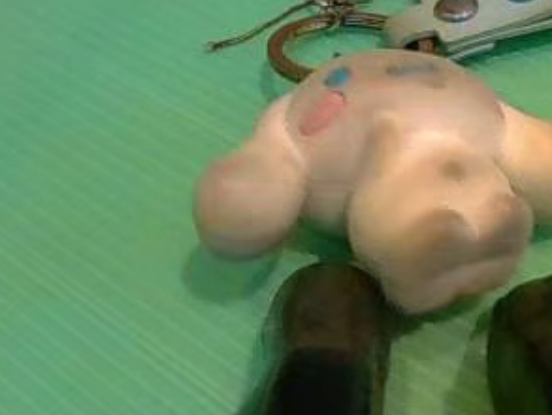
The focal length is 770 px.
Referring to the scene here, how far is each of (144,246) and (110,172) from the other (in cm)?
1.9

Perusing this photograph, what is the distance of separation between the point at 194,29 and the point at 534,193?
0.08m

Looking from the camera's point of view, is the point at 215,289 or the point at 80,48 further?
the point at 80,48

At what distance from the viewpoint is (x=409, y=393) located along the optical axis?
98 millimetres

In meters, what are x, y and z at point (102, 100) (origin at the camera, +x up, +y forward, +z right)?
(0.020, 0.148, -0.032)

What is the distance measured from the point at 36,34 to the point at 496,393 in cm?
12.0

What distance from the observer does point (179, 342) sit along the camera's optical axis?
0.11 metres

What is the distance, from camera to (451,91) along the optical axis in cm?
10.4

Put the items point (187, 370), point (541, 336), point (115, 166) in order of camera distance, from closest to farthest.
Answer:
1. point (541, 336)
2. point (187, 370)
3. point (115, 166)

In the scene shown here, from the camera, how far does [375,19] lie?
14.6cm

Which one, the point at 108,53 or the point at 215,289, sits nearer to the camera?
the point at 215,289

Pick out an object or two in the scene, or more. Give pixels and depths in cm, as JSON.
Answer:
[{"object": "cream plush charm", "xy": [402, 174], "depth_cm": 9.8}]

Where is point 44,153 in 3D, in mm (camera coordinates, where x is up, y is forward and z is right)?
(9, 142, -41)

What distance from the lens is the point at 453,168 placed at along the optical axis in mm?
97

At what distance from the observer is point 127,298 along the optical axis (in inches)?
4.62

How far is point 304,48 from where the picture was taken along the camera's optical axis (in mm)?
148

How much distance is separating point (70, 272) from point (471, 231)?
6.5 cm

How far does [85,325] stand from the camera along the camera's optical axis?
11.6 cm
